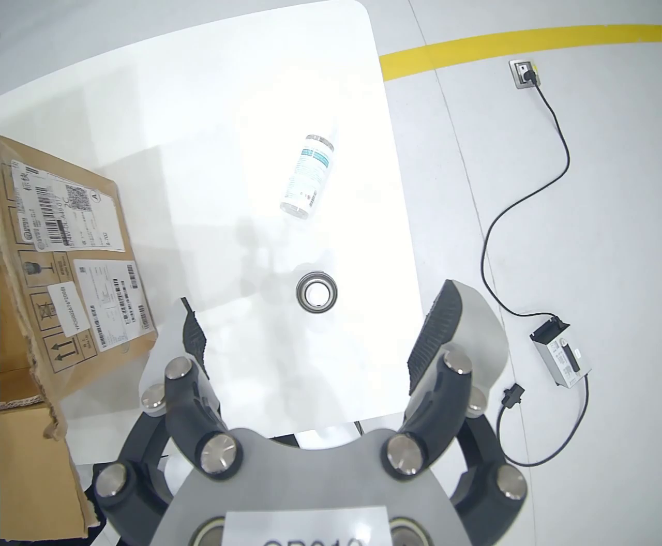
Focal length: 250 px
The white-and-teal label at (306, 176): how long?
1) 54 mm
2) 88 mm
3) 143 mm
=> 2) 88 mm
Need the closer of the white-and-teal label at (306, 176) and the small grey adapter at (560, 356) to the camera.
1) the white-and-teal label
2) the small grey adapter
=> 1) the white-and-teal label
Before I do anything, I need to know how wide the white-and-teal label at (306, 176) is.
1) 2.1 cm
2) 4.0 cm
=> 2) 4.0 cm
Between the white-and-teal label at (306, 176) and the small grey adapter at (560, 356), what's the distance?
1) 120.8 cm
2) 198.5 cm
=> 1) 120.8 cm
